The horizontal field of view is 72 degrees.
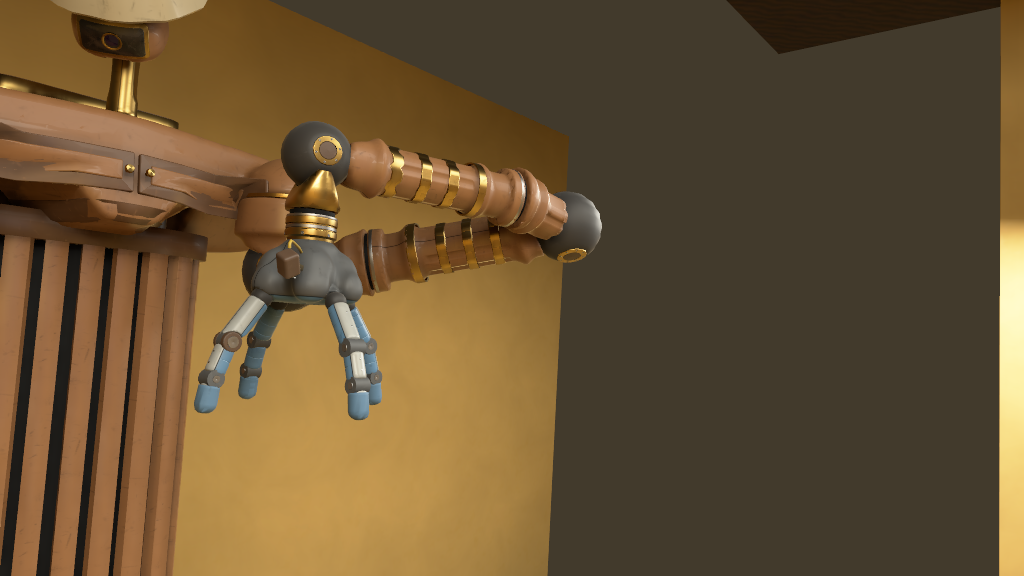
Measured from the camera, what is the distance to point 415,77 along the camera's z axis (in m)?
3.209

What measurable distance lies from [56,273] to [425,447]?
242.9cm

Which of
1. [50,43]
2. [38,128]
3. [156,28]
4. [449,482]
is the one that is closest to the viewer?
[38,128]

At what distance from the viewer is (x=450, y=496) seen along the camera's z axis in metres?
3.371

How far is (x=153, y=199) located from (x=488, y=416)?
2788 millimetres

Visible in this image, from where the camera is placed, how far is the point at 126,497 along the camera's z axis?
1018mm

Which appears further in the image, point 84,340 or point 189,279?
point 189,279

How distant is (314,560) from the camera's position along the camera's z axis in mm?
2777

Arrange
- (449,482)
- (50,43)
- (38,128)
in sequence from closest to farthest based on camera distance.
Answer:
1. (38,128)
2. (50,43)
3. (449,482)

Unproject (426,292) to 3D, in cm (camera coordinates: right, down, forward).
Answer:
(-39.7, 2.1, 325.5)

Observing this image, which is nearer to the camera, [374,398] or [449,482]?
[374,398]

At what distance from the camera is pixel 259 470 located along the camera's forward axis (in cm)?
259.5

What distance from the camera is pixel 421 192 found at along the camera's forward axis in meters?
0.888

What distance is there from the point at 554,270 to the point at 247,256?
119.76 inches

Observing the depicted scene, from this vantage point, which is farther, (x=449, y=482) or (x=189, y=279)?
(x=449, y=482)

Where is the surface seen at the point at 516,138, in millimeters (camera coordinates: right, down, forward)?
(24, -806, 3776)

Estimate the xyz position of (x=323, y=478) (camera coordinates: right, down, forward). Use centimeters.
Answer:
(-75.7, 76.5, 281.2)

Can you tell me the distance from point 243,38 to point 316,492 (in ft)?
5.742

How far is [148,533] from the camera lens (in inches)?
41.33

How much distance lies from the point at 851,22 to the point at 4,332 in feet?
8.846

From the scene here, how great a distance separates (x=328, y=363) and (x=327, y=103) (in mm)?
1052

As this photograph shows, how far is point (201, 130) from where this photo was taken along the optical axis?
7.977 feet

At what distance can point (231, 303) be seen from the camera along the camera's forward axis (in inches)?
98.95
